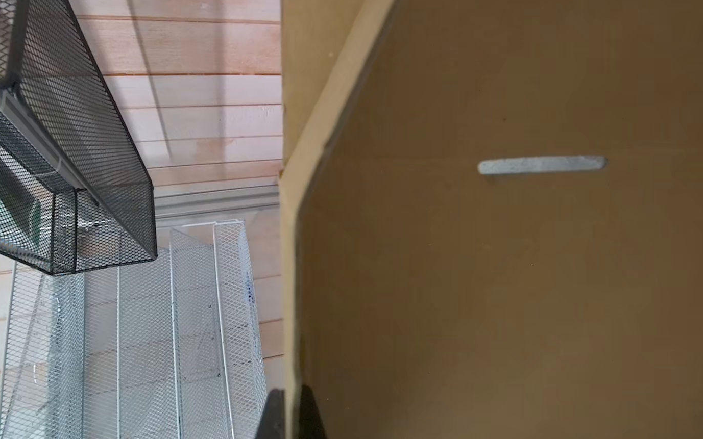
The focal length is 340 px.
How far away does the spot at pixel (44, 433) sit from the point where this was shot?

40 centimetres

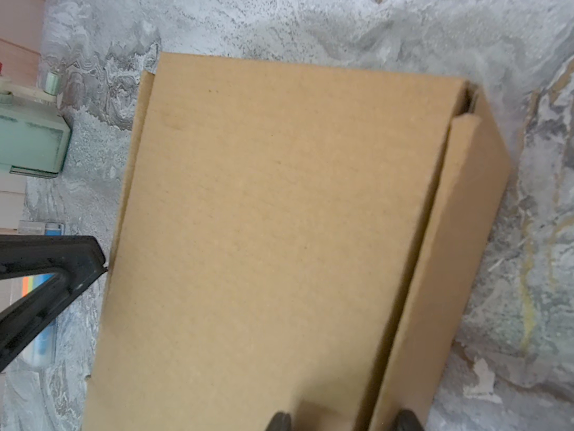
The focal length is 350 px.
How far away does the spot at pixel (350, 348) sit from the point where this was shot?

9 centimetres

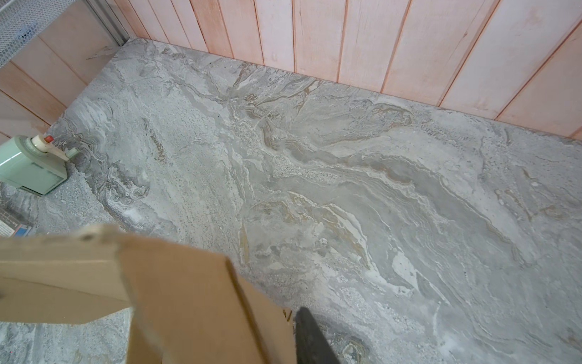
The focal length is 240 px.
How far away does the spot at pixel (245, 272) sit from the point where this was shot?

29 centimetres

